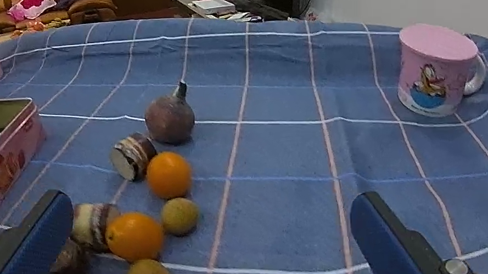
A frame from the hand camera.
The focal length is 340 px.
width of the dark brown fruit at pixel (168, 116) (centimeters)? It measures about 4.6 centimeters.
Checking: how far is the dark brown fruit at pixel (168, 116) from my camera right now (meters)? It's 0.315 meters away.
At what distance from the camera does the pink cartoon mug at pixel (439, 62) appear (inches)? 11.8 inches.
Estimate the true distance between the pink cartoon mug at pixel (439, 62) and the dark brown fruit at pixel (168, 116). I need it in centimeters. Roughly 29.1 centimeters in a straight line.
